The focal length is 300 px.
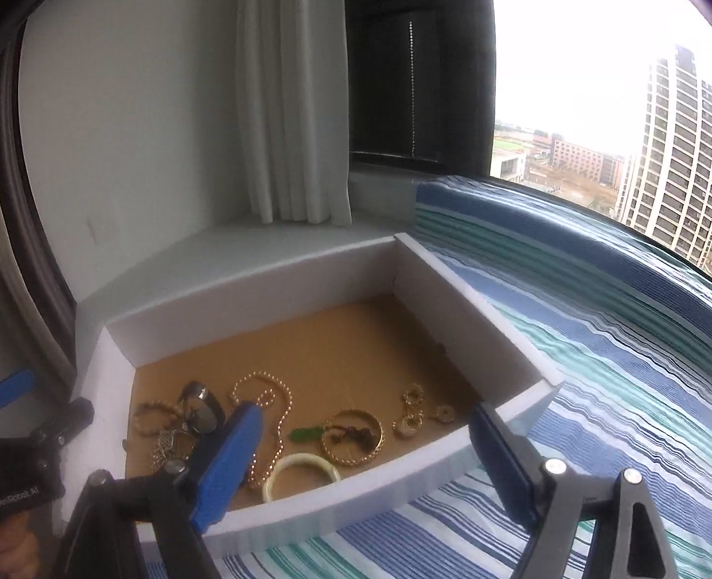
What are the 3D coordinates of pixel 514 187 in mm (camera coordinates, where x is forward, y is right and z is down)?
(647, 391, -261)

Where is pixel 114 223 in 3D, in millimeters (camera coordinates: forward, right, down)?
(611, -656, -191)

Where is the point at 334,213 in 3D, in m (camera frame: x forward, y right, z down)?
(0.746, -0.055, -0.193)

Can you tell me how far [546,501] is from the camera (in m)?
0.052

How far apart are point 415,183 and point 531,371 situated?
52.7 cm

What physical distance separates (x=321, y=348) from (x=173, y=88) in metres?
0.805

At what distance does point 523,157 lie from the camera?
600 mm

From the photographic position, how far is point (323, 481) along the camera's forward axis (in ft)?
0.800

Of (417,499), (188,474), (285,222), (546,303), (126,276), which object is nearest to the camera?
(188,474)

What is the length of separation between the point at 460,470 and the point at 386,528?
0.284 feet

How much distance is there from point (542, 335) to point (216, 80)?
3.335 ft

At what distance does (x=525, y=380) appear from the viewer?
24.7cm

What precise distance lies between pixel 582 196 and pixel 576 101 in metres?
0.239

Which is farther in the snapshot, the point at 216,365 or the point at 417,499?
the point at 216,365

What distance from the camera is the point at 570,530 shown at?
0.127 ft

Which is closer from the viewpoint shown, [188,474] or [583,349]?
[188,474]

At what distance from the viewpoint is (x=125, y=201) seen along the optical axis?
0.617 metres

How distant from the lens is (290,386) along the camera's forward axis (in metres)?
0.346

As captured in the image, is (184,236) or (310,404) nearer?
(310,404)

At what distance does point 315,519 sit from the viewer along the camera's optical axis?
166mm

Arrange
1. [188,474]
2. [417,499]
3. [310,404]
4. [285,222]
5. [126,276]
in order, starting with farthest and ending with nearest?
1. [285,222]
2. [126,276]
3. [310,404]
4. [417,499]
5. [188,474]

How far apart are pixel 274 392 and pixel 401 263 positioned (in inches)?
10.27

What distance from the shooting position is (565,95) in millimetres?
458
